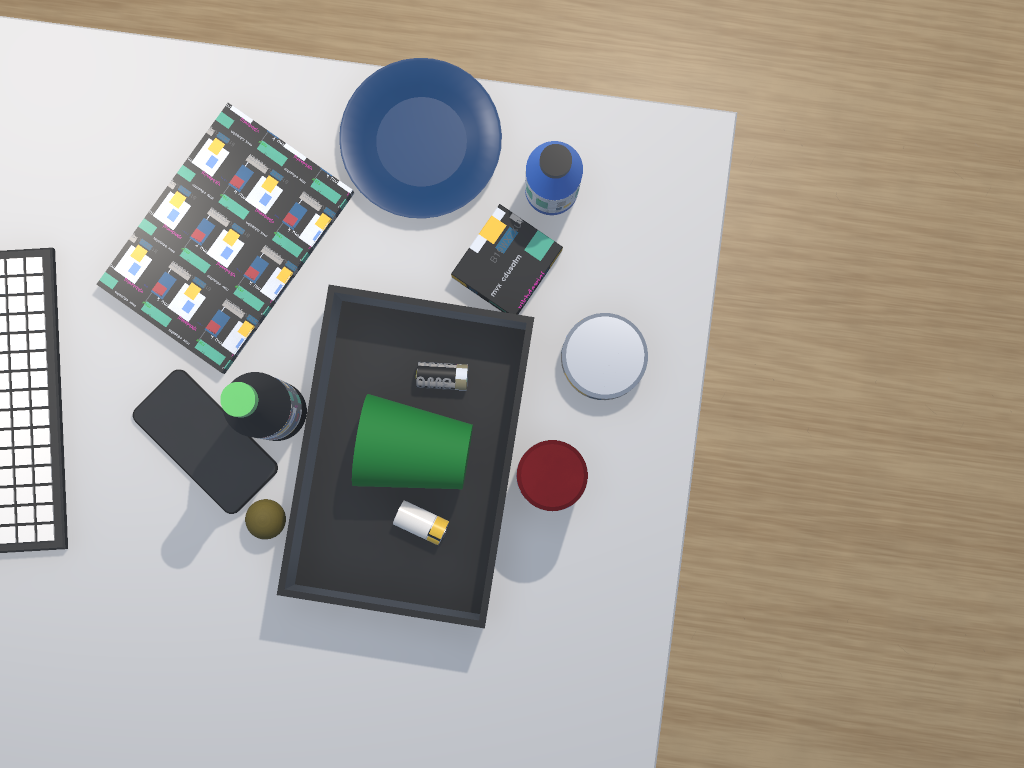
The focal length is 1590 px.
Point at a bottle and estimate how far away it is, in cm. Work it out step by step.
Pixel: (553, 177)
Edges: (525, 178), (581, 178)
Span in pixels = 581 - 525 = 56 px
Actual span ≈ 5.3 cm
Depth = focal length × actual span / span in pixels = 1590 × 5.3 / 56 = 150.5 cm
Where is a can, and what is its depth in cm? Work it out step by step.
Pixel: (604, 356)
Edges: (561, 356), (647, 356)
Span in pixels = 647 - 561 = 86 px
Actual span ≈ 8.4 cm
Depth = focal length × actual span / span in pixels = 1590 × 8.4 / 86 = 155.3 cm
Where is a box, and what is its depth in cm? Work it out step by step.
Pixel: (506, 261)
Edges: (482, 298), (531, 225)
Span in pixels = √((531 - 482)² + (298 - 225)²) = 88 px
Actual span ≈ 8.7 cm
Depth = focal length × actual span / span in pixels = 1590 × 8.7 / 88 = 157.2 cm
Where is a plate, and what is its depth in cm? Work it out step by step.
Pixel: (420, 138)
Edges: (363, 194), (477, 81)
Span in pixels = √((477 - 363)² + (194 - 81)²) = 161 px
Actual span ≈ 16.1 cm
Depth = focal length × actual span / span in pixels = 1590 × 16.1 / 161 = 159.0 cm
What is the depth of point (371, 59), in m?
2.23
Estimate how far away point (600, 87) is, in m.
2.23
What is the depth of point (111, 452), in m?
1.59
